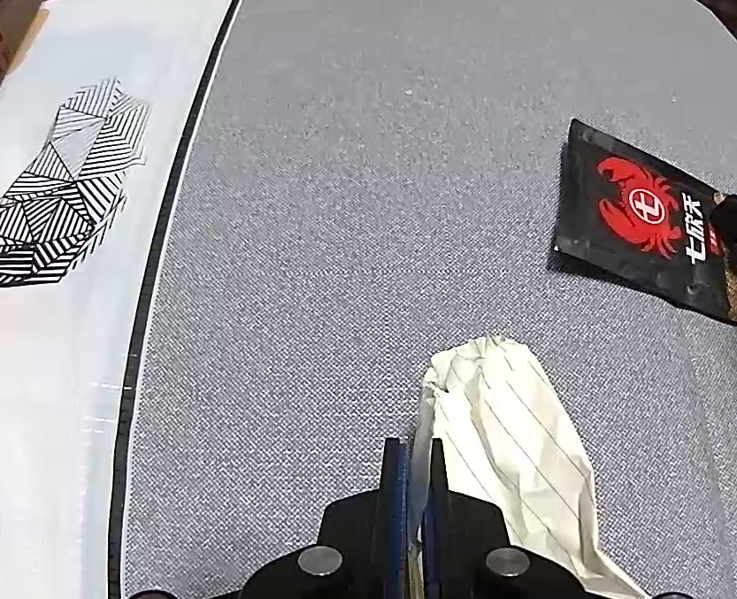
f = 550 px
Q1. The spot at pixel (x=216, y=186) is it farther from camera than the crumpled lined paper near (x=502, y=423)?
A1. Yes.

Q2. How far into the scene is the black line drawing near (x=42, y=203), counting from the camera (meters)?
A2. 0.205 m.

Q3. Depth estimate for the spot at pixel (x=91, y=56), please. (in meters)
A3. 0.254 m.

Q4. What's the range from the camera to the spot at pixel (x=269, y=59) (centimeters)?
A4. 25.5 cm.

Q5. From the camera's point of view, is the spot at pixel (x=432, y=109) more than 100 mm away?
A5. Yes.

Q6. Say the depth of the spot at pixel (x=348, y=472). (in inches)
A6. 6.1 in.

